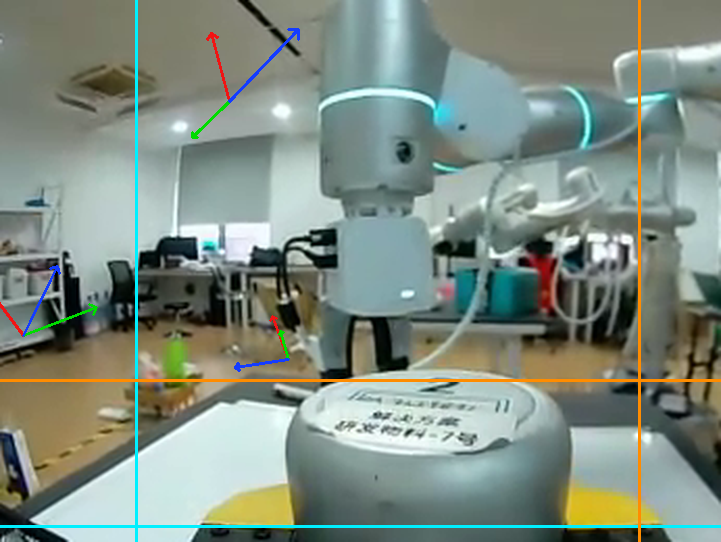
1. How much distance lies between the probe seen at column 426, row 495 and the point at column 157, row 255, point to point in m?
Roughly 5.97 meters.
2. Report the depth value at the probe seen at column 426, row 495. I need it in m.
Roughly 0.06 meters.
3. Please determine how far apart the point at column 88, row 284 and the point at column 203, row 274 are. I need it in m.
Roughly 1.49 meters.
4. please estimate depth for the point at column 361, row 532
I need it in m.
Roughly 0.06 meters.
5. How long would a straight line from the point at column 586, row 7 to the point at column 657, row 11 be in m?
Roughly 0.49 meters.
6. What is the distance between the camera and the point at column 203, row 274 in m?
Roughly 5.15 meters.
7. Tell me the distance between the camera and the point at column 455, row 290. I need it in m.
Roughly 1.60 meters.
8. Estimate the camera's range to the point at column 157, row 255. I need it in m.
Roughly 5.38 meters.
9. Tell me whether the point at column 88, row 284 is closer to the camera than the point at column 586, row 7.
No.
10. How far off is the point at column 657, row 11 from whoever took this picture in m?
Roughly 2.05 meters.
